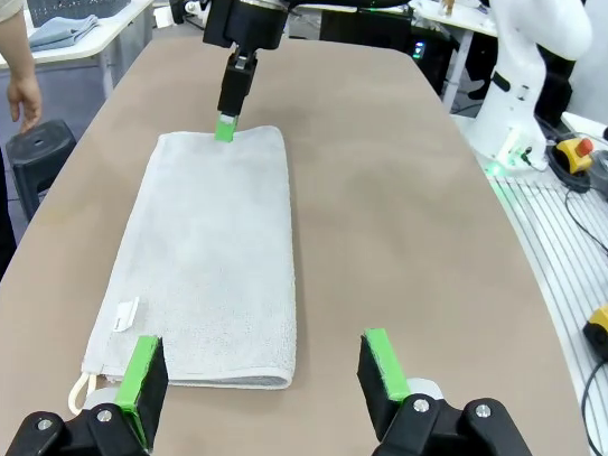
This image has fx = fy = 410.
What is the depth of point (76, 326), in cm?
34.2
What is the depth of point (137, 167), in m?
0.503
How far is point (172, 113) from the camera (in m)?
0.599
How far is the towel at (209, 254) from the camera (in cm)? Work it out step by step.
True size ≈ 18.0 cm
Edges: (118, 251), (293, 258)
Apparent size = √((293 − 118)² + (258 − 251)²) = 175 px
Distance from the camera = focal length × true size / apparent size = 410 × 18.0 / 175 = 42.2 cm
